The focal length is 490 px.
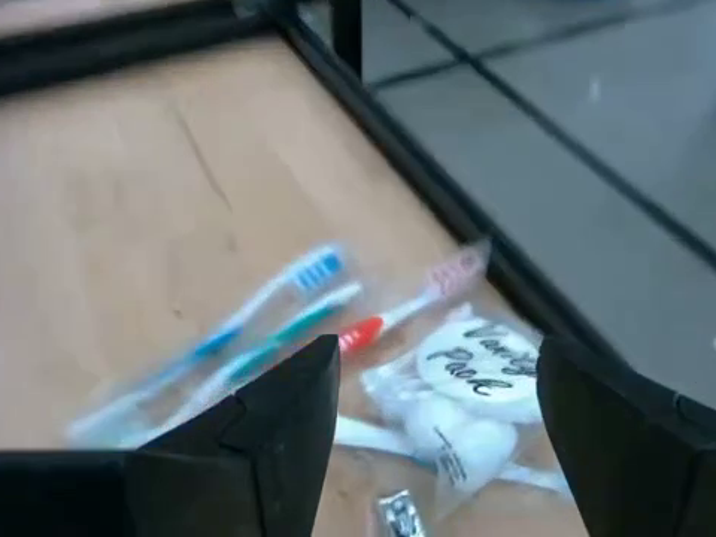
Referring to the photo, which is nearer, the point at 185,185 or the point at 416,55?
the point at 185,185

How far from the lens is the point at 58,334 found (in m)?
0.256

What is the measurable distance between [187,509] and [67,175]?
346mm

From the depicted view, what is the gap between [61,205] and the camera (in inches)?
12.32

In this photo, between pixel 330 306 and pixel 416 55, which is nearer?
pixel 330 306

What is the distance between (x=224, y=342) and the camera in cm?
24.7

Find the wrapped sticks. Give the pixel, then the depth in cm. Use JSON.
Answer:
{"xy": [231, 336], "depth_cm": 24.9}

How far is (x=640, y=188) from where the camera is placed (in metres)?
1.513

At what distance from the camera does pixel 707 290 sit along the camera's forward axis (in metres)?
1.269

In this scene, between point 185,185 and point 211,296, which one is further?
point 185,185

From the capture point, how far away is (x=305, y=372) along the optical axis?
0.084 meters

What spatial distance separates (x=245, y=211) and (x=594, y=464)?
26.3 centimetres

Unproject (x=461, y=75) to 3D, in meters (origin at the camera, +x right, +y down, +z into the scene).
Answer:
(0.431, -0.799, 1.966)

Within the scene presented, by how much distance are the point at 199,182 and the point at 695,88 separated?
2241 millimetres

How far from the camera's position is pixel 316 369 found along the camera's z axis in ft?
0.282

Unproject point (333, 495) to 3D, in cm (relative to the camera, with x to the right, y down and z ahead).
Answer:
(-1.0, 9.7, 20.6)

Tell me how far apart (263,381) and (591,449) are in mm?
57

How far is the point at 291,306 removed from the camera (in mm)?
260
